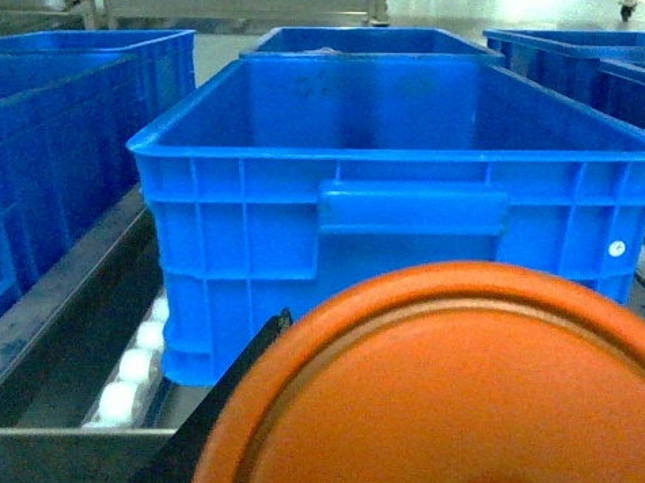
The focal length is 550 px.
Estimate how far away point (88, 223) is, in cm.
56.9
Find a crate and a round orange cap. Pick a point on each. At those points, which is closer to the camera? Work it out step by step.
Crate: at (401, 163), depth ≈ 29.8 cm
Round orange cap: at (481, 414), depth ≈ 7.9 cm
Depths: 7.9 < 29.8
Closer to the camera: round orange cap
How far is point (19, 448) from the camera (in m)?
0.303
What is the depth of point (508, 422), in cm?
7.9
